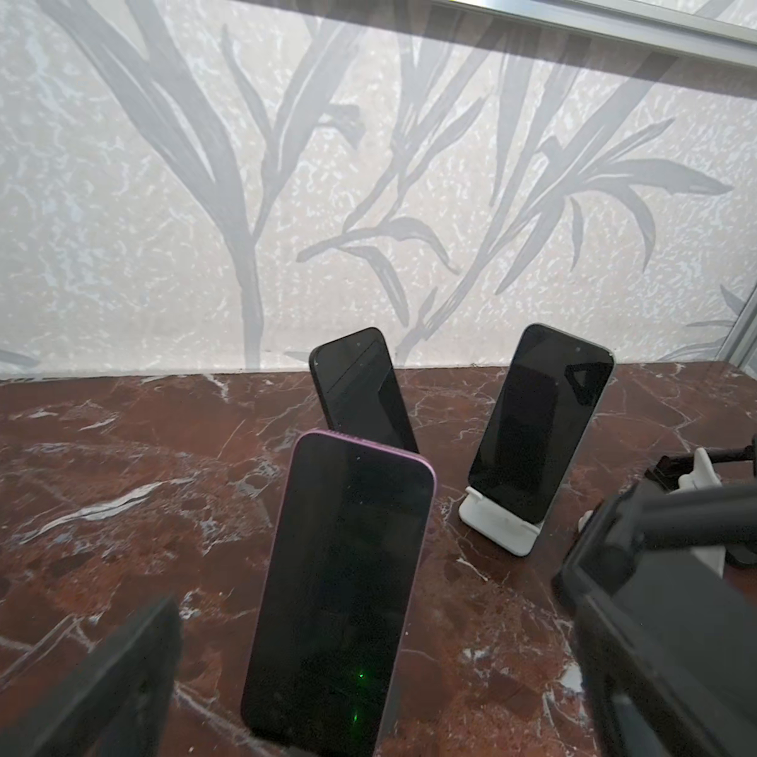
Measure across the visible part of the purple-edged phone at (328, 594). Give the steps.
True size ≈ 7.0 cm
Opposite edges: (266, 580), (407, 612)
Apparent size = √((407 − 266)² + (612 − 580)²) = 145 px
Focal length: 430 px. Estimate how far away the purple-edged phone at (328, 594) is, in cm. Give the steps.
Distance from the camera = focal length × true size / apparent size = 430 × 7.0 / 145 = 20.8 cm
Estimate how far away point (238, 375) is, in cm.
52.0
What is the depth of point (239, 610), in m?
0.294
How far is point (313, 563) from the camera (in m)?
0.204
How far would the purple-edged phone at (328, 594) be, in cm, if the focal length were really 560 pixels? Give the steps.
Distance from the camera = focal length × true size / apparent size = 560 × 7.0 / 145 = 27.0 cm
